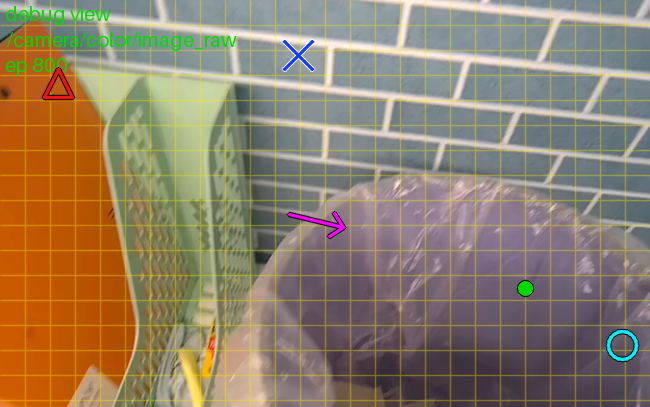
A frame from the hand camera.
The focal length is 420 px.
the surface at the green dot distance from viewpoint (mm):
316
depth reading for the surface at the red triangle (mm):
346
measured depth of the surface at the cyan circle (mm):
254
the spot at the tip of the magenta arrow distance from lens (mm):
279
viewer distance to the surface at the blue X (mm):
394
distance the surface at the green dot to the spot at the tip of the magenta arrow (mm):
151
